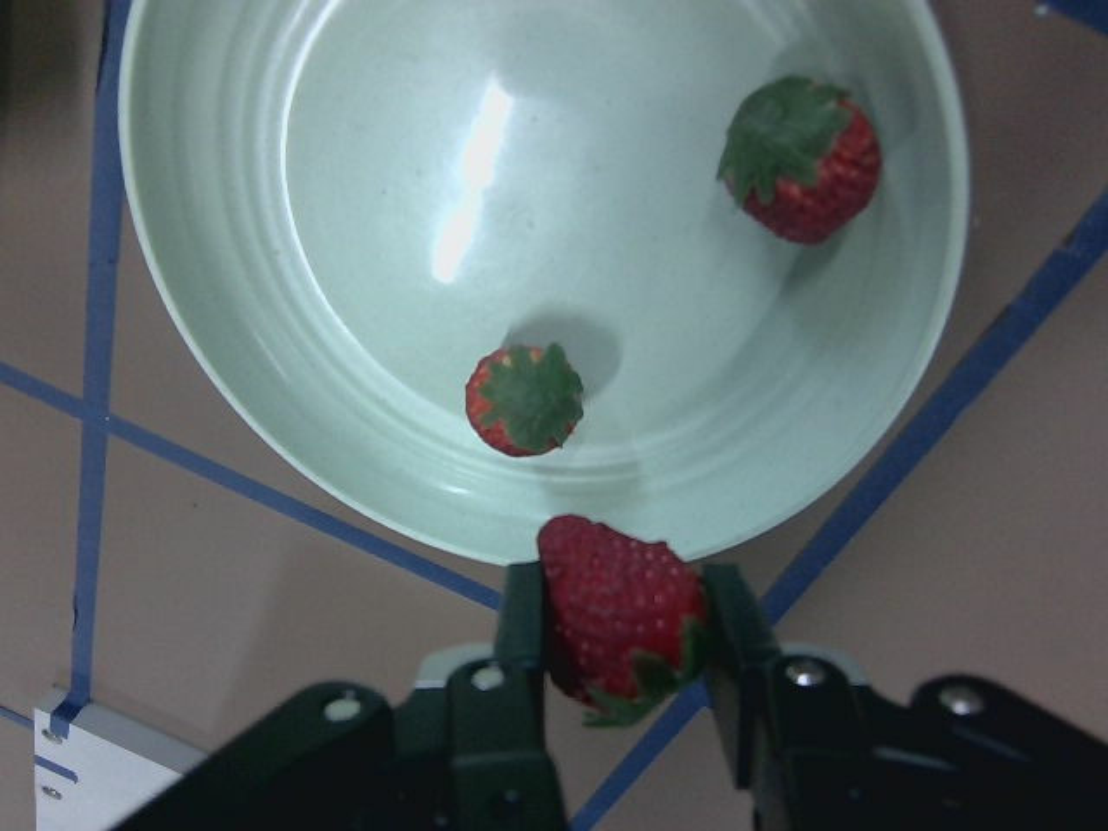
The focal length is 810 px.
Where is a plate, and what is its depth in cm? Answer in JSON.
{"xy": [383, 191], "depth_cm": 20.9}
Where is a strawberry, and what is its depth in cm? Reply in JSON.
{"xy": [802, 154], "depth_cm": 15.9}
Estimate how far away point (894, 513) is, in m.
0.235
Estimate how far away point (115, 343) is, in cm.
26.6
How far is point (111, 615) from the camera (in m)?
0.350
